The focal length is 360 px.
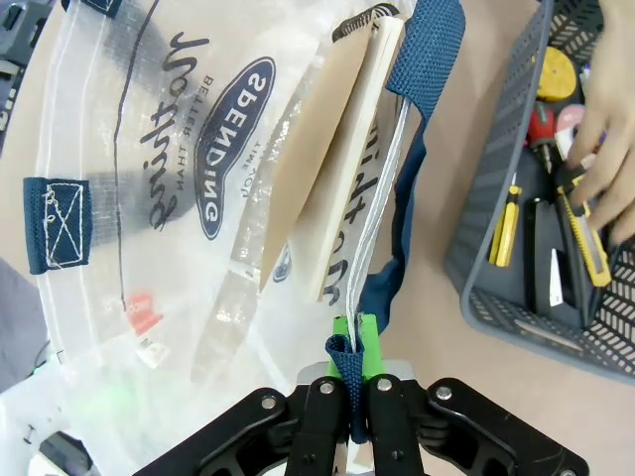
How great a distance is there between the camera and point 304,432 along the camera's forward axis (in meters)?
0.081

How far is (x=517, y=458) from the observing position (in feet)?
0.209

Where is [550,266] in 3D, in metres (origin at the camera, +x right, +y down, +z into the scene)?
(0.249, 0.022, 0.328)

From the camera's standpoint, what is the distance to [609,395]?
35.8cm

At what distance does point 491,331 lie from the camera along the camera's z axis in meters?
0.233

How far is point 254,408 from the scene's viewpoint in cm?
9.1

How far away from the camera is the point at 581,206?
282 millimetres

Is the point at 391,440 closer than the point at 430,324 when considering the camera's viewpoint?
Yes

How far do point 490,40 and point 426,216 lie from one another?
0.699 ft

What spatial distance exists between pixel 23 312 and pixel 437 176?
2.028ft

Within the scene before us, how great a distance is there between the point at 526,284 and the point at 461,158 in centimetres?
15.3

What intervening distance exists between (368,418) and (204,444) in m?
0.043

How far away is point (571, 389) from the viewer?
14.27 inches

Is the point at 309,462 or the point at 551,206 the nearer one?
the point at 309,462

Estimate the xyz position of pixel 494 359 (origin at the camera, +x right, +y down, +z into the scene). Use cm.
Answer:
(20.5, 13.3, 36.6)

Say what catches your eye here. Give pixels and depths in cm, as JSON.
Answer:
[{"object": "navy strap handle", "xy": [427, 51], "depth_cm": 9.4}]

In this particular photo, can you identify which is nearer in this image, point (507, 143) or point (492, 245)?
point (507, 143)

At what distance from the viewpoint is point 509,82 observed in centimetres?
28.7
